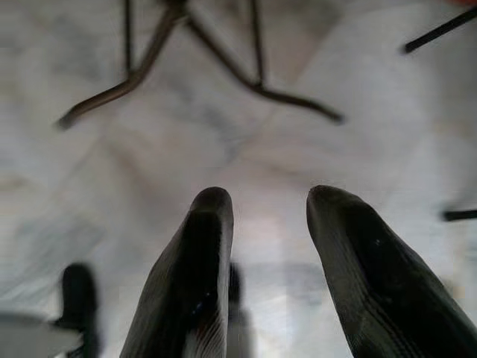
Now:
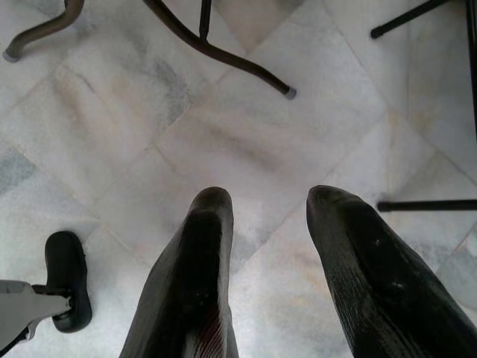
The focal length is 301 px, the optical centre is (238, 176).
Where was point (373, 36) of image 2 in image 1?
[406, 51]
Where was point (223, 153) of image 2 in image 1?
[283, 188]
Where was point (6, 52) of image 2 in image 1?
[59, 121]
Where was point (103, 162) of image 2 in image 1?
[169, 214]
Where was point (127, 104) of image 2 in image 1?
[182, 154]
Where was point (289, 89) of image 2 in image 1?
[338, 116]
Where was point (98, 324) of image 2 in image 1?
out of view
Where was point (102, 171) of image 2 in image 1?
[169, 223]
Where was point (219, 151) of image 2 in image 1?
[280, 187]
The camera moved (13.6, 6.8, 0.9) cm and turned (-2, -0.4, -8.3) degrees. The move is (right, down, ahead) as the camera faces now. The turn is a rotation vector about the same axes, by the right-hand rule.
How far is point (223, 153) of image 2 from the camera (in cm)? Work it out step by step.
Match in image 1: (283, 188)
Lens distortion: small
Without the rotation = (283, 188) rotated by (2, 0.4, 8.3) degrees = (284, 184)
Parallax in x = 284 - 223 = 61 px
Pixels from centre = 284 - 238 = 46 px
Depth = (focal length · move right - pixels from centre · move ahead) / parallax = (301 · 13.6 - 46 · 0.9) / 61 = (4093.6 - 41.4) / 61 = 4052.2 / 61 = 66.4 cm
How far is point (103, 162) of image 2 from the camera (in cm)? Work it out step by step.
Match in image 1: (169, 214)
Lens distortion: small
Without the rotation = (169, 214) rotated by (2, 0.4, 8.3) degrees = (167, 193)
Parallax in x = 167 - 103 = 64 px
Pixels from centre = 167 - 238 = -71 px
Depth = (focal length · move right - pixels from centre · move ahead) / parallax = (301 · 13.6 - (-71) · 0.9) / 64 = (4093.6 - (-63.9)) / 64 = 4157.5 / 64 = 65.0 cm
